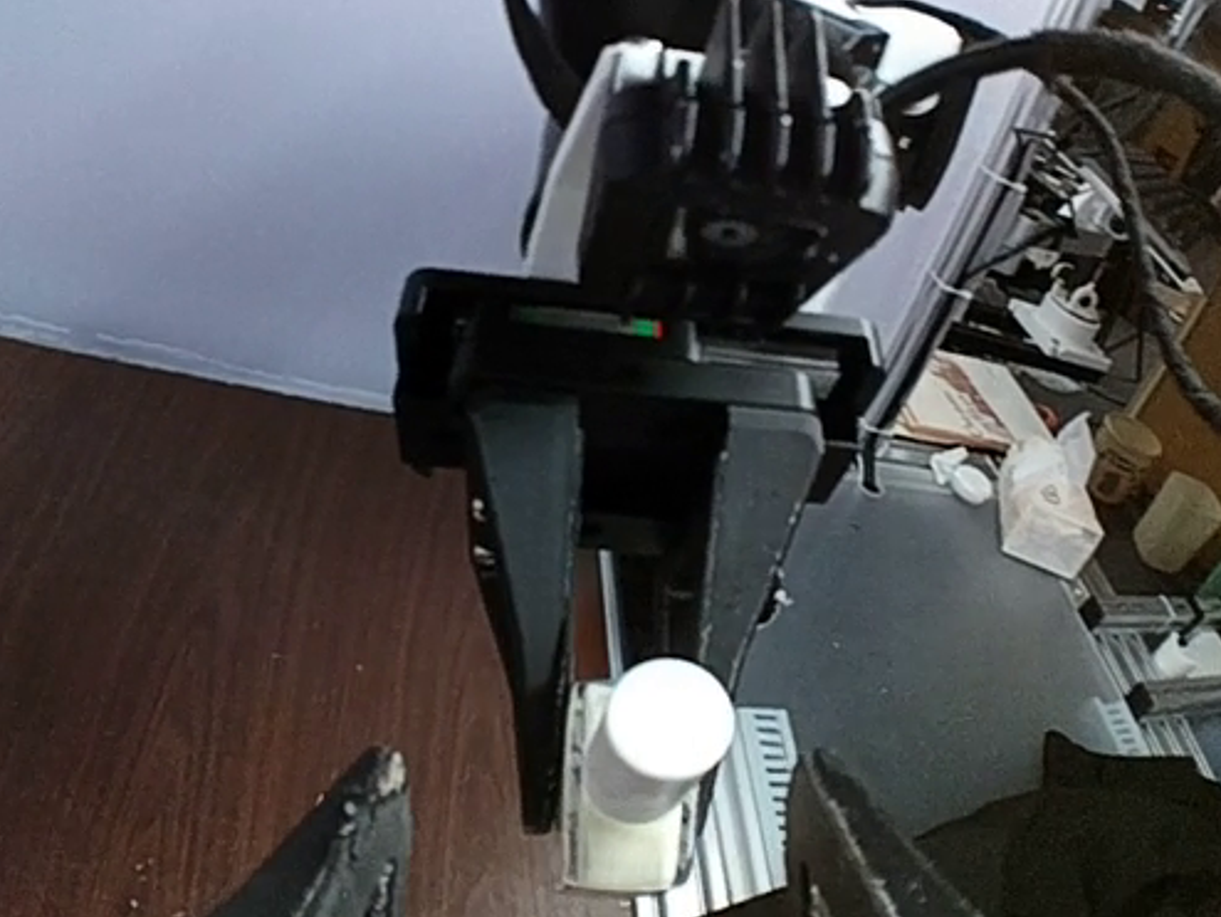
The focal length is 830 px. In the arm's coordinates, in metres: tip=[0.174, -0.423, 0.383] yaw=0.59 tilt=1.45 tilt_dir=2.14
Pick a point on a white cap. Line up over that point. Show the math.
White cap: pixel (663, 732)
Spot straight below the gripper: (599, 792)
Offset right in the picture ≈ 0.006 m
Offset up in the picture ≈ 0.006 m
Picture right, in the arm's axes = (cos(yaw), sin(yaw)) = (cos(0.59), sin(0.59)) = (0.831, 0.556)
Picture up, in the arm's axes = (-sin(yaw), cos(yaw)) = (-0.556, 0.831)
Move = offset right × picture right + offset up × picture up = 0.006 × (0.831, 0.556) + 0.006 × (-0.556, 0.831) = (0.002, 0.008) m
Target = tip + move = (0.174, -0.423) + (0.002, 0.008) = (0.176, -0.415) m
Length of the move = √(0.002² + 0.008²) = 0.008 m
Lined up already (within 0.02 m)? 0.008 < 0.02, so yes
